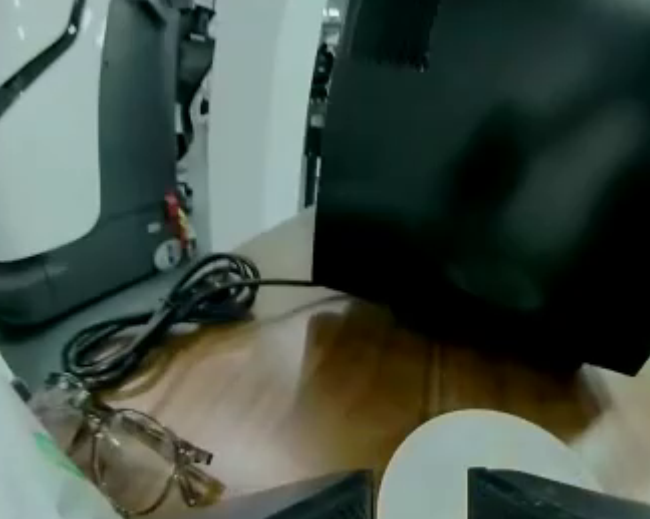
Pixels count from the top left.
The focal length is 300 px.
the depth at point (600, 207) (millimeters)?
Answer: Close to 189 millimeters.
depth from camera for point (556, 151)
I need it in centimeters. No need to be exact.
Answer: Depth: 20 centimeters.
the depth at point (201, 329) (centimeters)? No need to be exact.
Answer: 30 centimeters, roughly.
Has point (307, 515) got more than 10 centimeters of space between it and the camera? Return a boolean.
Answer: False
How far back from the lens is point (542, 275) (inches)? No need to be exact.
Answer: The depth is 9 inches.
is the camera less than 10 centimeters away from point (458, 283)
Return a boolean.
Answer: False
